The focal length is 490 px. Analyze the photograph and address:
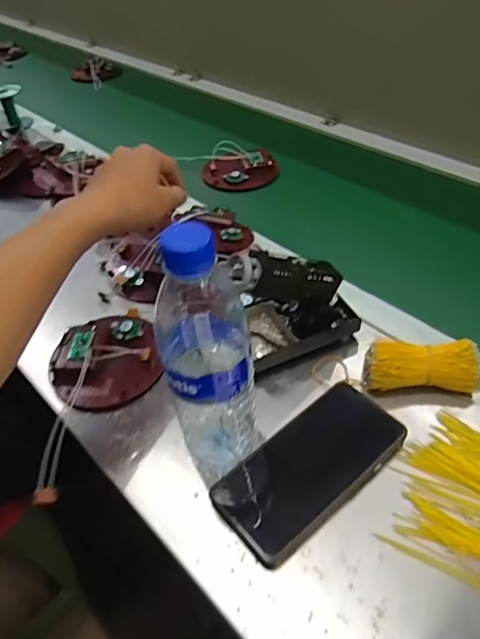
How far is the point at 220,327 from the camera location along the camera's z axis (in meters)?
0.381

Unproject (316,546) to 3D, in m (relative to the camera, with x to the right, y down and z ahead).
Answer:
(0.058, 0.173, 0.370)

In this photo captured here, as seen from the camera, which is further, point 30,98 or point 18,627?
point 30,98

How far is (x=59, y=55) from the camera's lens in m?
1.411

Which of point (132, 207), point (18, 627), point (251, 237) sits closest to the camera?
point (132, 207)

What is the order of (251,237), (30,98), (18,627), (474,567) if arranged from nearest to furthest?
(474,567), (251,237), (18,627), (30,98)

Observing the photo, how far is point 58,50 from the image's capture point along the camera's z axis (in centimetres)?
140.3

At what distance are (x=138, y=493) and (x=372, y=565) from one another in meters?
0.191

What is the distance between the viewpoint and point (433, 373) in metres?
0.446

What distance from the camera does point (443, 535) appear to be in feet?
1.202

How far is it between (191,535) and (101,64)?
1.201 m

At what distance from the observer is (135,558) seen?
0.954m

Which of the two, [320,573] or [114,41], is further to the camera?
[114,41]

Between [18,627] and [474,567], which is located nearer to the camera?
[474,567]

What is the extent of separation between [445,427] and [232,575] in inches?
8.84

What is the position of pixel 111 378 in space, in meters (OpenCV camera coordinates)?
(-0.130, 0.060, 0.492)

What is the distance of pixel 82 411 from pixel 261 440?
17.7 cm

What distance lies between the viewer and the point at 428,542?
1.197 ft

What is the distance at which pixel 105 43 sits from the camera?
4.882ft

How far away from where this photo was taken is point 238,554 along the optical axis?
37.1 centimetres

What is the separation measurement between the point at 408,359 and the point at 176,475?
0.232m

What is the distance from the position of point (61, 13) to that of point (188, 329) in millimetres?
1447

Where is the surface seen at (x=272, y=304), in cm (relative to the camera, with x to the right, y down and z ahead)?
(3.5, -1.7, 53.3)
